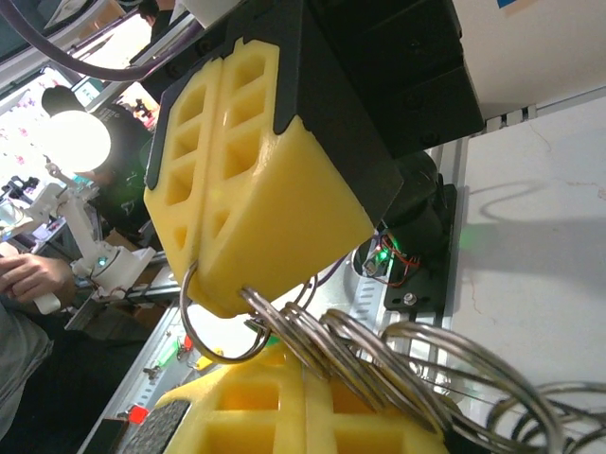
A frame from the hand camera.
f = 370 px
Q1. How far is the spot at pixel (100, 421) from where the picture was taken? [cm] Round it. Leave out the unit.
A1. 62

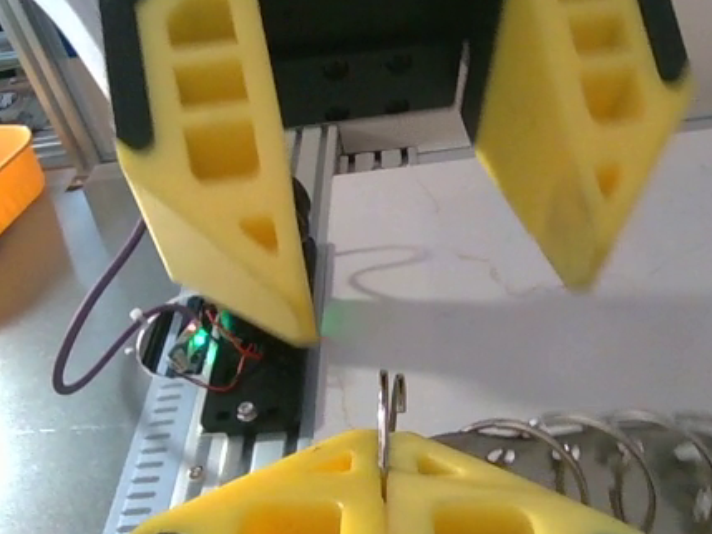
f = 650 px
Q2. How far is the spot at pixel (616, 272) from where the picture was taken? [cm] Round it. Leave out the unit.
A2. 51

